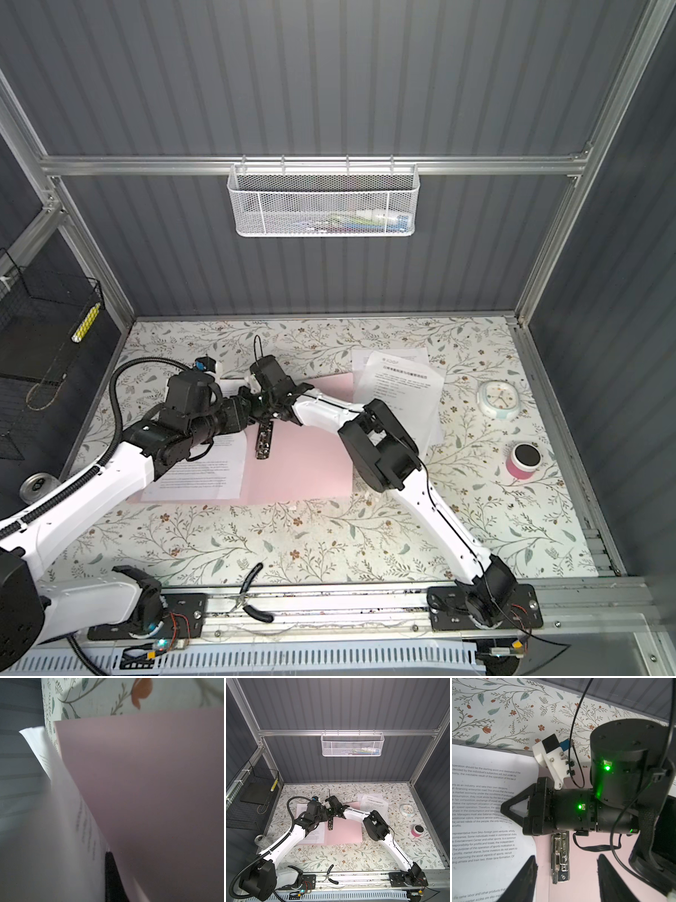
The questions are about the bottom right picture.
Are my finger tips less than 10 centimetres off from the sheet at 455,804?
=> no
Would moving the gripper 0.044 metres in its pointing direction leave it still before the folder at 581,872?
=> yes
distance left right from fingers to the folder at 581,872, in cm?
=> 2.8 centimetres to the right
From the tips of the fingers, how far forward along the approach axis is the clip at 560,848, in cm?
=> 9.7 centimetres
